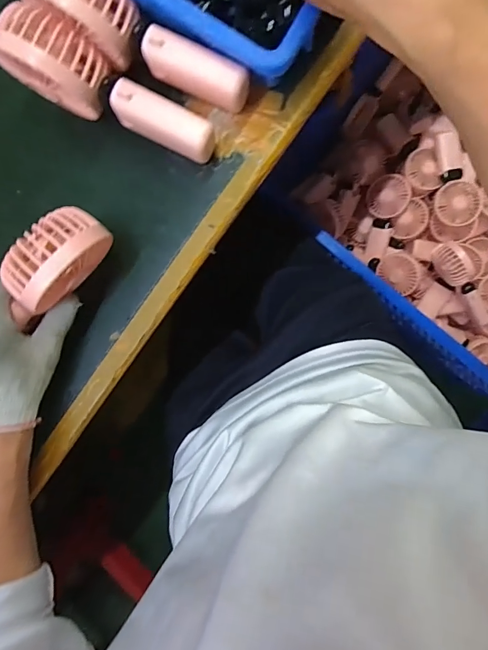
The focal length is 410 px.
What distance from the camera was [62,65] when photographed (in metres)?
0.30

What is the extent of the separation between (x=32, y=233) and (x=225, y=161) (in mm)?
172

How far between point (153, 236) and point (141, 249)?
1.8 cm

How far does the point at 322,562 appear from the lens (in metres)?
0.25

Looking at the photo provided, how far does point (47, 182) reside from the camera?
41.3 cm

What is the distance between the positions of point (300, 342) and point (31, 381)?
30.6cm

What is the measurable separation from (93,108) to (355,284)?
38.1 centimetres

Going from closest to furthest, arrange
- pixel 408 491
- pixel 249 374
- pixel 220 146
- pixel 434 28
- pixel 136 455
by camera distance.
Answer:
pixel 434 28, pixel 408 491, pixel 220 146, pixel 249 374, pixel 136 455

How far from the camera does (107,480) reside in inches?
42.41

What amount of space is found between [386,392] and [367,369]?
0.112ft

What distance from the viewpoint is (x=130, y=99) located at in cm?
32.1

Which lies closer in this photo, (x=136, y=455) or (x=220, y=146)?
(x=220, y=146)

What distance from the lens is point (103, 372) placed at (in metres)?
0.39

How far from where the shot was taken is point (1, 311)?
33.7cm

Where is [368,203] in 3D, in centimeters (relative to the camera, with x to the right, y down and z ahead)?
(26.9, -26.3, 88.9)

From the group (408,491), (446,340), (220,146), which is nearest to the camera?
(408,491)

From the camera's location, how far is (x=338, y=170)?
891mm

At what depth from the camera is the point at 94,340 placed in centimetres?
40.4

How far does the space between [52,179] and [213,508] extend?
1.205ft

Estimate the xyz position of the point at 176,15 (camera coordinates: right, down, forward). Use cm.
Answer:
(-5.0, -22.7, 30.1)

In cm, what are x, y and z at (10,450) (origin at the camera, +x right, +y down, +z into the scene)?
(-19.8, 10.6, 34.8)

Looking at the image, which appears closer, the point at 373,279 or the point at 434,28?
the point at 434,28

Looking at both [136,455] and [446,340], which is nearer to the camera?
[446,340]
